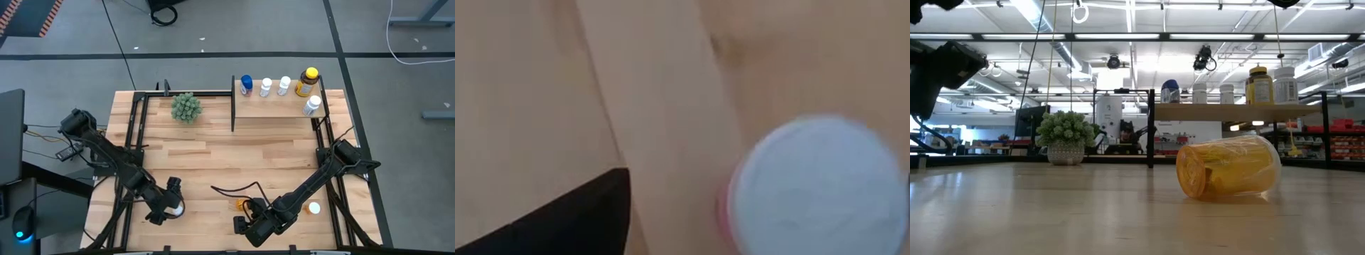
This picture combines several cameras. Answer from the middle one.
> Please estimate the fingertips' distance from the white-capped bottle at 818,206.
around 0.5 inches
